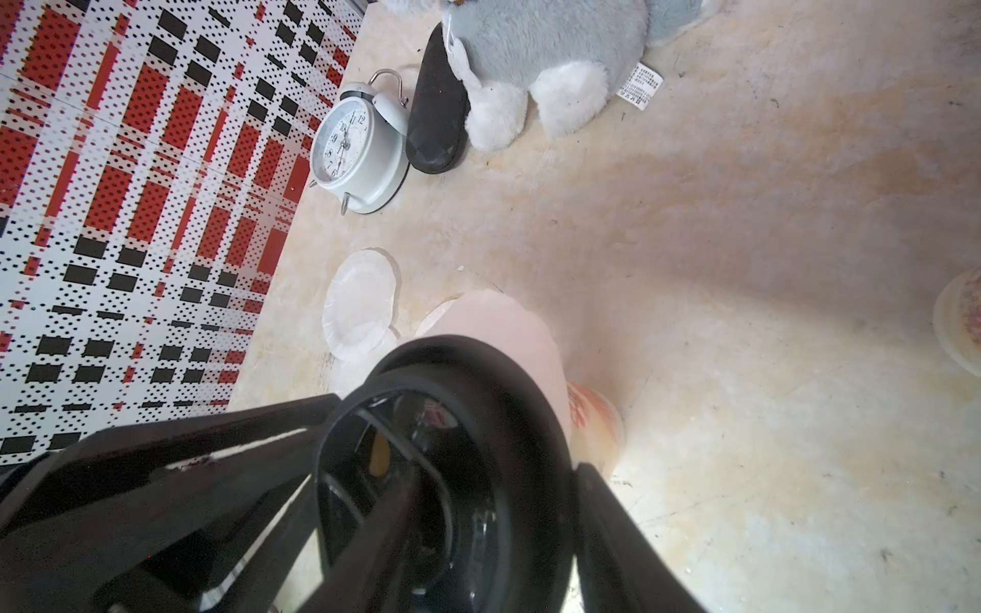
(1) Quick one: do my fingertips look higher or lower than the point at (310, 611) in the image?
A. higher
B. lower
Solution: A
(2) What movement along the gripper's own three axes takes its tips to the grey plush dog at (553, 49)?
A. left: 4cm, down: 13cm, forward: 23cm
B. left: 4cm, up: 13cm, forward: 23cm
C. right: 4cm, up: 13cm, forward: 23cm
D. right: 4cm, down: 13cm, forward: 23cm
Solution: C
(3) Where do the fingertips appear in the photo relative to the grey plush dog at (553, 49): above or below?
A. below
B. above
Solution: A
